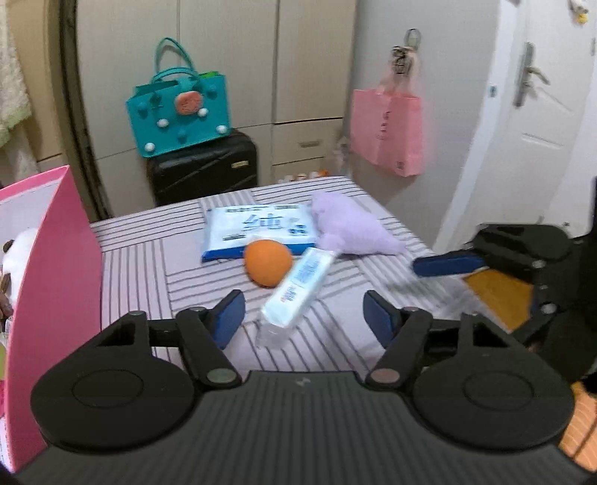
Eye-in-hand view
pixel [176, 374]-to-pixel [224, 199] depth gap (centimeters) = 29.7
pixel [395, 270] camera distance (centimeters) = 27.5
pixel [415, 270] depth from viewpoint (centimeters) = 20.6
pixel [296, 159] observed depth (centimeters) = 120.7
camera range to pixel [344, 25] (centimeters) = 89.9
